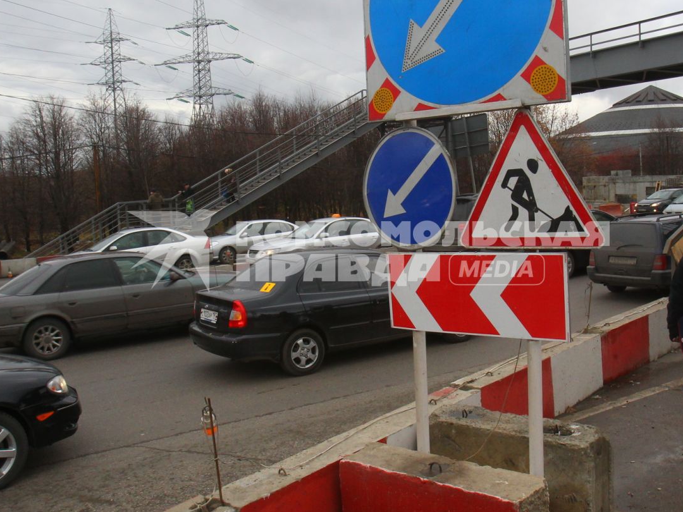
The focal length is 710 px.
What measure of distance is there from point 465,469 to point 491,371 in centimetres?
265

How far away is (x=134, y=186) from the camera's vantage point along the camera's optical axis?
41.5 meters

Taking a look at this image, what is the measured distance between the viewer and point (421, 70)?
13.0 feet

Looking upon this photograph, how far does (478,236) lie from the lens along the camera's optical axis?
12.5ft

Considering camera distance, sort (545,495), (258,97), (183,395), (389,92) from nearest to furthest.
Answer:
(545,495), (389,92), (183,395), (258,97)

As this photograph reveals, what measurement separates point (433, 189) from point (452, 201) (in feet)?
0.40

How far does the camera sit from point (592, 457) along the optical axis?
3.93m

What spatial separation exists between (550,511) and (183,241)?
59.5ft

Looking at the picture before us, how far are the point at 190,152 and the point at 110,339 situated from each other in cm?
3474

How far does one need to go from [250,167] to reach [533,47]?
30.3m

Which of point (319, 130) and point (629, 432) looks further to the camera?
point (319, 130)

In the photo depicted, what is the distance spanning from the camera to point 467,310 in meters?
3.82

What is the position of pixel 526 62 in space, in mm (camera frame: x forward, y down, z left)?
(3590, -988, -943)

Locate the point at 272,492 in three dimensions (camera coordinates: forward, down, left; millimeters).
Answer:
(3586, 1185, 341)

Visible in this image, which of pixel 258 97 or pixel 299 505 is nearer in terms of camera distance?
pixel 299 505

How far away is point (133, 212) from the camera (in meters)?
32.3

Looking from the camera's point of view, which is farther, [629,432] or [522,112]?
[629,432]

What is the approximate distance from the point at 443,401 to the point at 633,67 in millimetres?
25340

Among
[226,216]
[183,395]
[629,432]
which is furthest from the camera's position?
[226,216]

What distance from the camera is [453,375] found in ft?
28.1

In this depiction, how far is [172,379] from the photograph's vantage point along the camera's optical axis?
358 inches

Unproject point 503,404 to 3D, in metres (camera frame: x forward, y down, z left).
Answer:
(5.39, 1.13, -1.24)

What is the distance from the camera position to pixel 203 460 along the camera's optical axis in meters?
6.01
